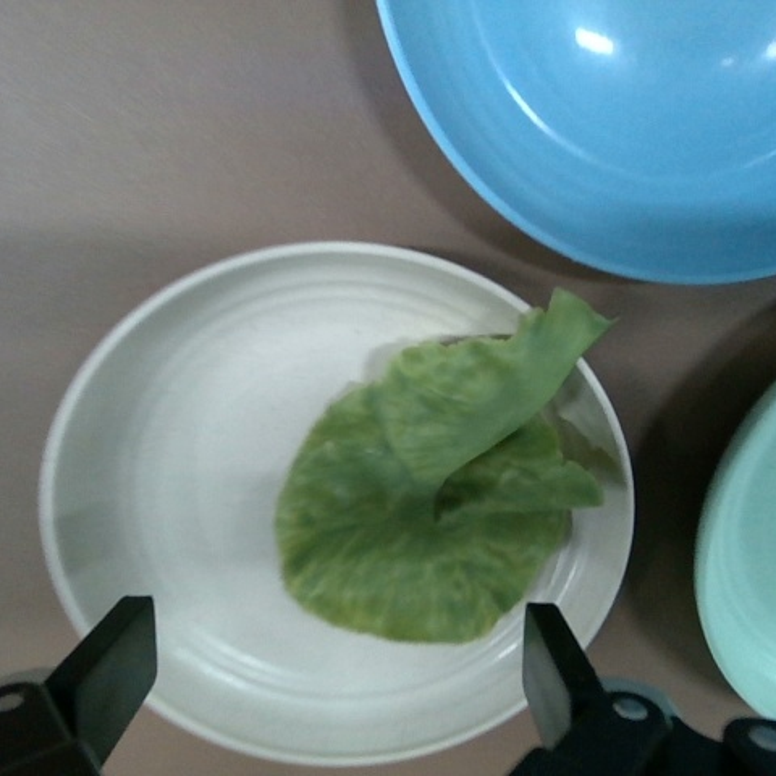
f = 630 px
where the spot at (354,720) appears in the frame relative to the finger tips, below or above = Below
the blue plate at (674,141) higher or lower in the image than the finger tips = Higher
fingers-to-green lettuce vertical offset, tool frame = 24 millimetres up
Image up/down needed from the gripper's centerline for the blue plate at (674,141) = Up
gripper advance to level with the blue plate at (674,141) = 37 millimetres
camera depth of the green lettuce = 213 millimetres
